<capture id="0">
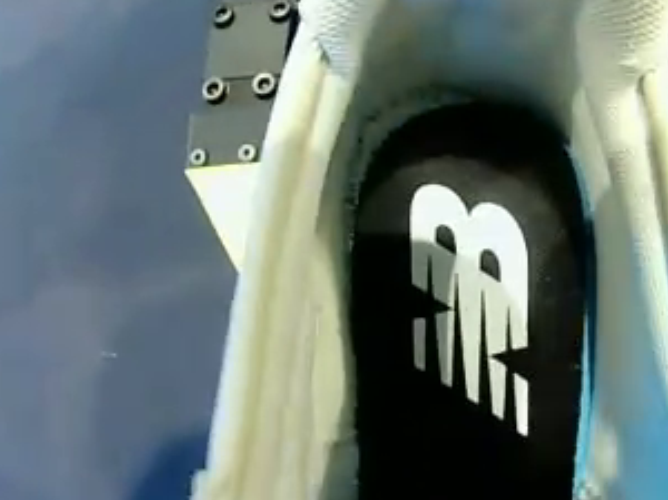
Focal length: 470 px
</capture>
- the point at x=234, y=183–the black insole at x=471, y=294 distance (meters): 0.059
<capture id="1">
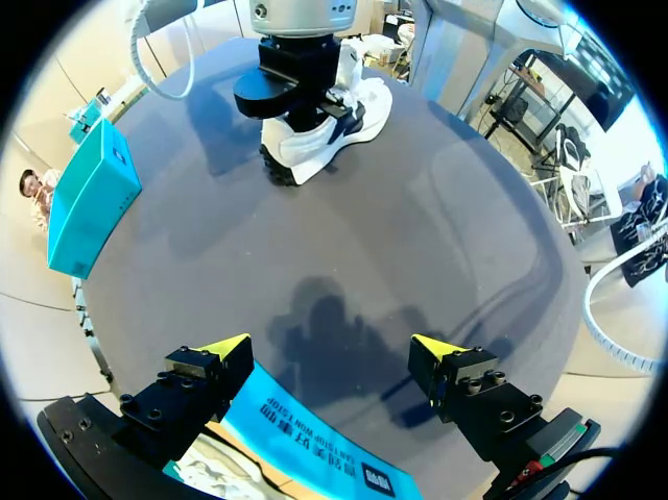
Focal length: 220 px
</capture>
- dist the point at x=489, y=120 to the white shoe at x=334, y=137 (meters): 2.230
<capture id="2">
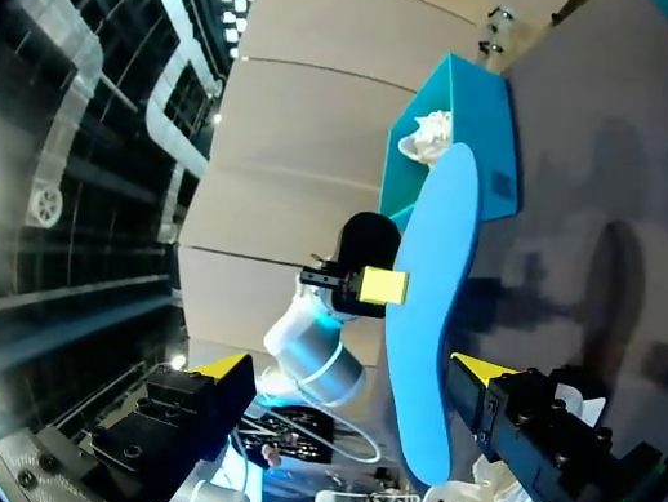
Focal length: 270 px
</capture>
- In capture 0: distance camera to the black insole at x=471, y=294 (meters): 0.105
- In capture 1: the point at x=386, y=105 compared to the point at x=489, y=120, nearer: point at x=386, y=105
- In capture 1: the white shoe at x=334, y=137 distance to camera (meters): 0.301
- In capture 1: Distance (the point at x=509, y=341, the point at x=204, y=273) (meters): 0.521
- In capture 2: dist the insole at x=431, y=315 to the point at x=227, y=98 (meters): 2.035
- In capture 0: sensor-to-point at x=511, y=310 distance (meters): 0.102
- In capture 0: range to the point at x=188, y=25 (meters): 0.175
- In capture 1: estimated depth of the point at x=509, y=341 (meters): 0.268
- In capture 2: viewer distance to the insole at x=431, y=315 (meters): 0.143
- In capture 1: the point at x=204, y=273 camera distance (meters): 0.298
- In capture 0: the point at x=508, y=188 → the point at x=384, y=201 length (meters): 0.030
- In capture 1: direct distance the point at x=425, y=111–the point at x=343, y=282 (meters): 0.419
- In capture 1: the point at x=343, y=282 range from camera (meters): 0.296
